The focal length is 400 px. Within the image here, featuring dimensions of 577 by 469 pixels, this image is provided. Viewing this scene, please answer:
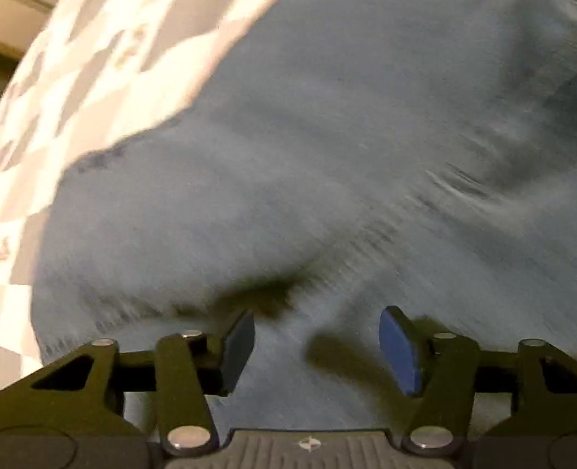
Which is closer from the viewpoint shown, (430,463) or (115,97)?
(430,463)

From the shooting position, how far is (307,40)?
255mm

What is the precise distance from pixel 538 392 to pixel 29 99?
1027 millimetres

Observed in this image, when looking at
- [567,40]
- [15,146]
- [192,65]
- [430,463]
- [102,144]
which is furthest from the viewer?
[15,146]

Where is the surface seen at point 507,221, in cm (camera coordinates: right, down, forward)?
(9.1, -0.5, 15.2)

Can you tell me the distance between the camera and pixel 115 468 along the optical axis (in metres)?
0.05

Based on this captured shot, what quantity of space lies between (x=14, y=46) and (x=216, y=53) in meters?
2.11

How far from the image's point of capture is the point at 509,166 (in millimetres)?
154

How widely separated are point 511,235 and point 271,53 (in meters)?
0.21

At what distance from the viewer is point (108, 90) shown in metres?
0.48

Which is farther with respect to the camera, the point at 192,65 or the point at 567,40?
the point at 192,65

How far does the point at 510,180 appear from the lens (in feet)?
0.51

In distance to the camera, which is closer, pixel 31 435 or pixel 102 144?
pixel 31 435

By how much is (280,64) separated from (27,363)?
580 mm

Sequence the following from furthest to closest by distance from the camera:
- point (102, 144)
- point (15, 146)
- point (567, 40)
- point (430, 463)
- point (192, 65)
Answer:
point (15, 146) > point (102, 144) > point (192, 65) > point (567, 40) > point (430, 463)

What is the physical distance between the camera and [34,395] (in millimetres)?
63

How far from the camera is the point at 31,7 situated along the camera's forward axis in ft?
5.07

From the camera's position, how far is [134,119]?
1.390ft

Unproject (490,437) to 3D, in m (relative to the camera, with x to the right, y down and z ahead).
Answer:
(0.032, 0.033, 0.054)

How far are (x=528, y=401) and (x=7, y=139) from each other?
44.53 inches

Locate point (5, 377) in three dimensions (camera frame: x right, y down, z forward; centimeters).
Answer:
(-53.8, 27.2, 60.3)

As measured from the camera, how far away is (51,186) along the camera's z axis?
547 millimetres

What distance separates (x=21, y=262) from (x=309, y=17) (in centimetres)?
61.3
